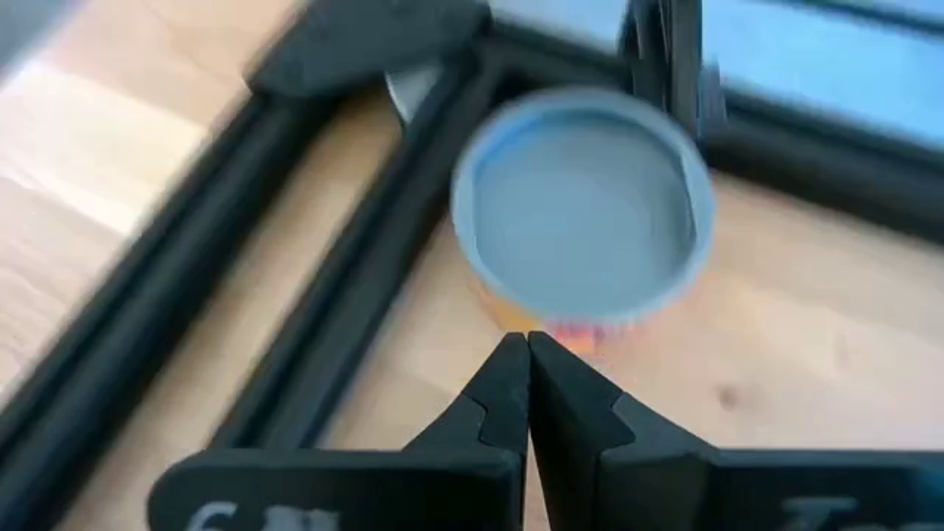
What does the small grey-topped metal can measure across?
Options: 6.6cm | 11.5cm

6.6cm

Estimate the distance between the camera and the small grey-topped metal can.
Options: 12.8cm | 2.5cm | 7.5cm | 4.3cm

12.8cm

